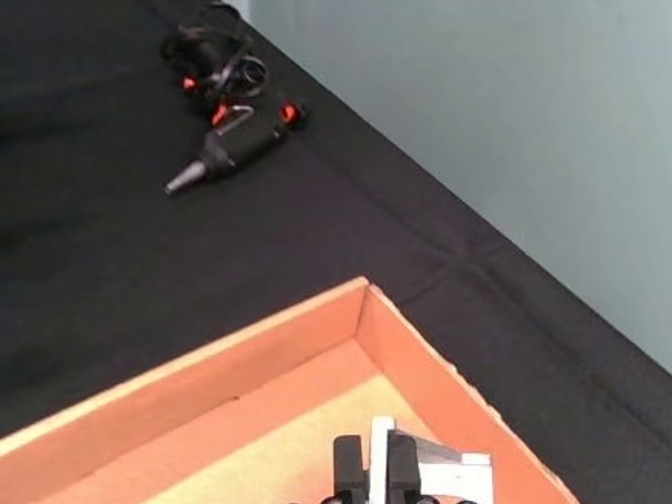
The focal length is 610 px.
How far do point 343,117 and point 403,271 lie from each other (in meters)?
0.15

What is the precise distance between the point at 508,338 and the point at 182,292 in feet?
0.56

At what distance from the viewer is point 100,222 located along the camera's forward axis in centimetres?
32.9

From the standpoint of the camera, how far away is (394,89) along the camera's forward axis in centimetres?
81.9

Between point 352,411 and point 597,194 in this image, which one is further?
point 597,194

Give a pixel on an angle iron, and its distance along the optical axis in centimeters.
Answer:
[445,475], 15.3 centimeters

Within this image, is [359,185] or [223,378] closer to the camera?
[223,378]

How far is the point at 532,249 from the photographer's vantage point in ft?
2.36

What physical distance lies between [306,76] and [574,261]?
38.5 cm

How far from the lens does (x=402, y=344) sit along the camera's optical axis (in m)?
0.27

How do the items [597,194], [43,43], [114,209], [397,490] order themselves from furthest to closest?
[597,194], [43,43], [114,209], [397,490]

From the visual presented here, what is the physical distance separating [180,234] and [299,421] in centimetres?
12.9

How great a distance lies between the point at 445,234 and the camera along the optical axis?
1.198 feet

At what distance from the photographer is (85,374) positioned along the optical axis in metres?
0.27

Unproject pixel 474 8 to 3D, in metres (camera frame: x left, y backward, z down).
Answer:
(-0.153, -0.665, -0.270)

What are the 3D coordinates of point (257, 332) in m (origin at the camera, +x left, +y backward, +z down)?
(0.032, -0.248, 0.033)

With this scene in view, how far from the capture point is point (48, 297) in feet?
0.95

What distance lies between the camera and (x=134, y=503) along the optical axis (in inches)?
9.05
